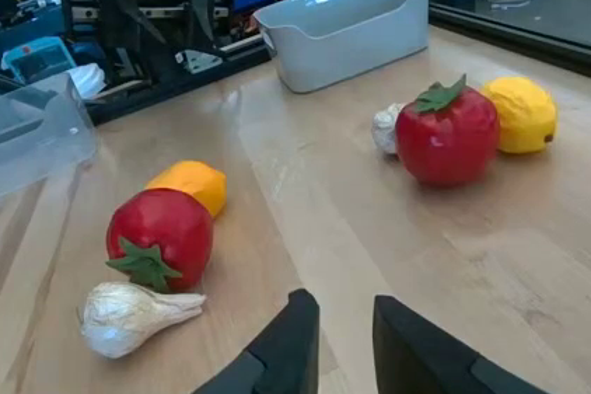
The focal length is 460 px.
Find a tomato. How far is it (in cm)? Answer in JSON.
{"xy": [160, 225], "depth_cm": 28.1}
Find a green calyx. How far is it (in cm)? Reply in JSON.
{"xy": [142, 264], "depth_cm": 28.4}
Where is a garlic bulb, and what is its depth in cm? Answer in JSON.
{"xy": [129, 313], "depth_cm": 25.9}
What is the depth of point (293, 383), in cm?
6.4
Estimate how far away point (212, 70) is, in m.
0.677
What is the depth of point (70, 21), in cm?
45.2
